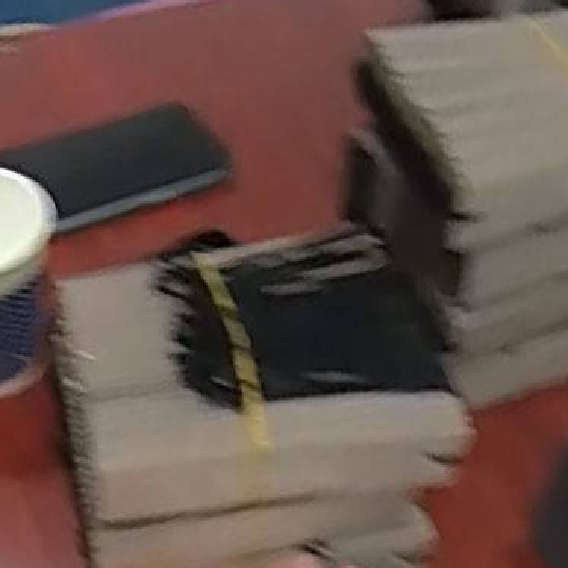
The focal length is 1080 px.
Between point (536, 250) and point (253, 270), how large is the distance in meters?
0.123

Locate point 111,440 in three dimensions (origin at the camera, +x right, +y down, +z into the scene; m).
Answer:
(-0.058, 0.052, 0.359)

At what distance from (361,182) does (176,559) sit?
20.2 centimetres

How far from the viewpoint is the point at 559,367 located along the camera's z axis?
518mm

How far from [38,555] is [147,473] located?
0.157 metres

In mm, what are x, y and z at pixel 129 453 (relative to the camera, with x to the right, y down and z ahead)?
(-52, 56, 356)

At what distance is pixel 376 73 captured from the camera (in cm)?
46.8

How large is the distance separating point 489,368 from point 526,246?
0.077 m

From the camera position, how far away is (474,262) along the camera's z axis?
1.448 feet

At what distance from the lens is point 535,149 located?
1.400ft

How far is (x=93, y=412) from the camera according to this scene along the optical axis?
36.7cm

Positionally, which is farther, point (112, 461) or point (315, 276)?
point (315, 276)

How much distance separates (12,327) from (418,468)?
198 mm

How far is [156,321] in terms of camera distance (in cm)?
38.9

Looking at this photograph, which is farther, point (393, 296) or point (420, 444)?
point (393, 296)

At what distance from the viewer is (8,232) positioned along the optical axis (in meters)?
0.460

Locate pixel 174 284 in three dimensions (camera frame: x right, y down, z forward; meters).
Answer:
(-0.040, 0.000, 0.402)

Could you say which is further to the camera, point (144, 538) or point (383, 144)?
point (383, 144)

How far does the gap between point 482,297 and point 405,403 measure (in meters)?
0.102

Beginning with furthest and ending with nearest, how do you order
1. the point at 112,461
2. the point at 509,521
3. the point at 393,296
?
the point at 509,521 > the point at 393,296 > the point at 112,461

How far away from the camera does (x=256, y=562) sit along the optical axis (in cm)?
40.4

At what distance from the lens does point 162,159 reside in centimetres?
61.5

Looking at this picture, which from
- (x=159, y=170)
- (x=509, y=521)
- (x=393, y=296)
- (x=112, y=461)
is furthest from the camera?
(x=159, y=170)
